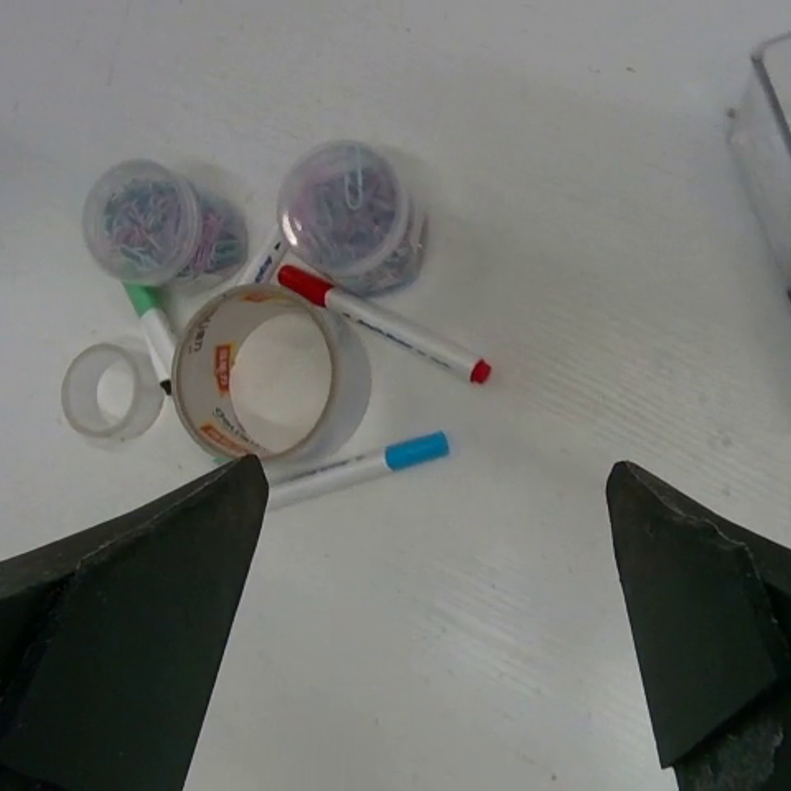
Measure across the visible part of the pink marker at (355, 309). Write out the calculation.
Real size: about 12.4 cm
Endpoints: (279, 272), (489, 375)
Apparent size = sqrt((489 - 279)^2 + (375 - 272)^2) = 234 px
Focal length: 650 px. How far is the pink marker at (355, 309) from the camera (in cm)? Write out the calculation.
Depth = focal length * real size / apparent size = 650 * 12.4 / 234 = 34.4 cm
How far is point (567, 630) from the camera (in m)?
0.308
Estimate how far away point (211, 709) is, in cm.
33.9
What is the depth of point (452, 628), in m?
0.318
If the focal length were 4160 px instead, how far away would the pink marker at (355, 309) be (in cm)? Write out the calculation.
Depth = focal length * real size / apparent size = 4160 * 12.4 / 234 = 220.4 cm
